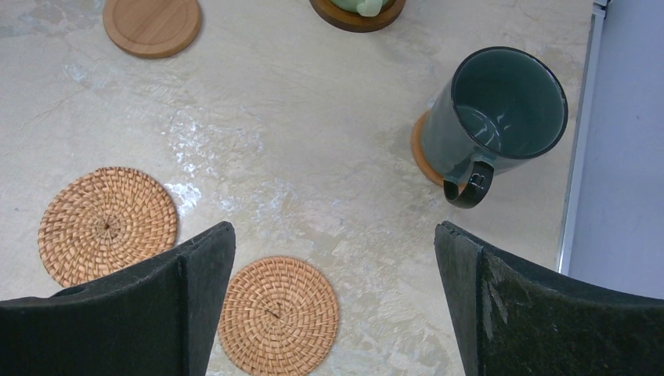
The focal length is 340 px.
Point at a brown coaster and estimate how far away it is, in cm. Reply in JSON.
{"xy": [153, 27], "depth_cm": 32.7}
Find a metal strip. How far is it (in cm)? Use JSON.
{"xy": [582, 117], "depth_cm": 37.2}
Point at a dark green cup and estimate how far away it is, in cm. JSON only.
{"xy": [496, 121], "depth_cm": 32.2}
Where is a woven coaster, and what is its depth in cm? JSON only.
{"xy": [109, 221], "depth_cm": 28.2}
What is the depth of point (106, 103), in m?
0.310
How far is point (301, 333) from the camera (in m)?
0.277
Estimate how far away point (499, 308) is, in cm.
9.2
